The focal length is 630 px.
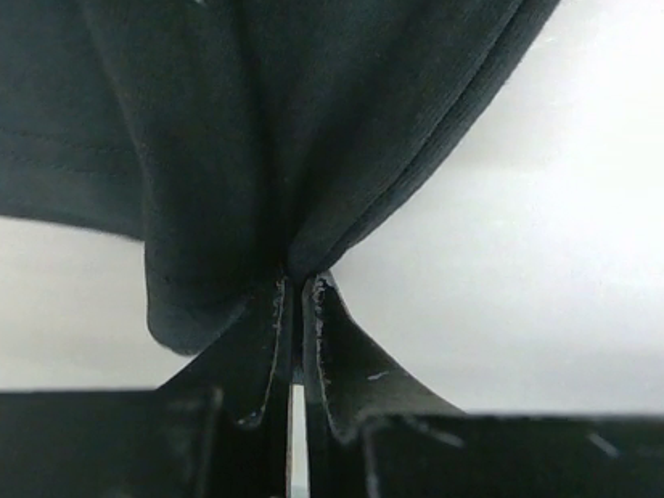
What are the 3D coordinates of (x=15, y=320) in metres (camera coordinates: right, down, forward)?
(-0.102, 0.023, 0.198)

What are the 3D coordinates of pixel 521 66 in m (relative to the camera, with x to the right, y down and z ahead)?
(0.035, -0.034, 0.116)

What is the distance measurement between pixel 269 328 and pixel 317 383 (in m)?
0.02

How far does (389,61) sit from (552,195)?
0.05 m

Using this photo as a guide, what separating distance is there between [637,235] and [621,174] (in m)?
0.02

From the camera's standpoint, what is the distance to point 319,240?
13.6cm

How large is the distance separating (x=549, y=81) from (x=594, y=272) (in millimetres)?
57

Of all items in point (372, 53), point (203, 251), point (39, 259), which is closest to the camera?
point (372, 53)

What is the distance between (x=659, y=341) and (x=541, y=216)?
0.06 m

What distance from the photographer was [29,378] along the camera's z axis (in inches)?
8.91

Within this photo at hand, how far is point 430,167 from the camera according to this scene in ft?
0.42

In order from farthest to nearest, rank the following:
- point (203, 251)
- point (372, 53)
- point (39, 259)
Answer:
point (39, 259) → point (203, 251) → point (372, 53)

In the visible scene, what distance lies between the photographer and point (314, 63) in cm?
11.6

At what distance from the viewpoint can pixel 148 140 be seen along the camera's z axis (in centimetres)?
12.5

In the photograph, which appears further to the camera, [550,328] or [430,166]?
[550,328]

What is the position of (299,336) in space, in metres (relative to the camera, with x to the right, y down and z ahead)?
(-0.006, 0.015, 0.107)

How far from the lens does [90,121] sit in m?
0.13

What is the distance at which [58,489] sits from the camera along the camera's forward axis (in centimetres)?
3.1

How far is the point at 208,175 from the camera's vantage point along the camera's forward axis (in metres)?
0.13

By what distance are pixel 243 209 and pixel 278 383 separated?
5.9cm

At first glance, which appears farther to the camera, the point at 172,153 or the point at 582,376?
the point at 582,376

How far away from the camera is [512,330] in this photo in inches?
6.92
